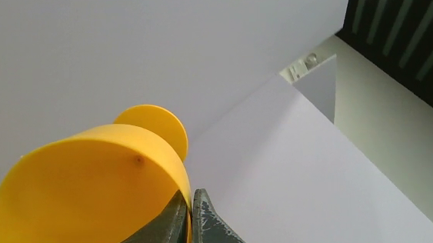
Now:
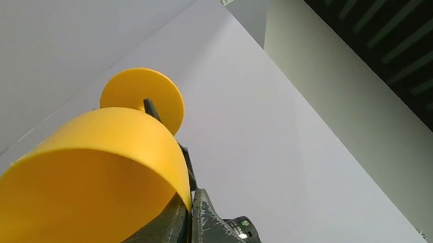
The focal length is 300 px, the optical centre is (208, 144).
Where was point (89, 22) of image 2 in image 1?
[174, 110]
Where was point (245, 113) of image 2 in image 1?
[317, 187]
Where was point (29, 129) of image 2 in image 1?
hidden
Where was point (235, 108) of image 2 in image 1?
[307, 181]
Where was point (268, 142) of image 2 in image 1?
[343, 217]
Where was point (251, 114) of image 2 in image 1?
[323, 187]
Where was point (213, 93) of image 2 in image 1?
[284, 167]
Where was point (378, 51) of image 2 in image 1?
out of view
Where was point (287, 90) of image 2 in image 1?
[360, 163]
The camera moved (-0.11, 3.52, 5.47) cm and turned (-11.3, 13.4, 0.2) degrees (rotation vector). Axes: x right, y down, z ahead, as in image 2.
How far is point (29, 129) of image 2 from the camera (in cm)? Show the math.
In image 1: hidden, so can't triangulate
Depth ≈ 88.3 cm
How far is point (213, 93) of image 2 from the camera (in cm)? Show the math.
In image 1: (284, 167)
Lens distortion: small
Corrected for the turn = (284, 167) rotated by (11.3, -13.4, -0.2) degrees = (212, 107)
Shift in y = 107 - 93 = 14 px
Pixels from centre = 107 - 144 = -37 px
Depth = (focal length · move down - pixels from centre · move ahead) / shift = (300 · 3.52 - (-37) · 5.47) / 14 = (1056 - (-202.39)) / 14 = 1258.39 / 14 = 89.9 cm
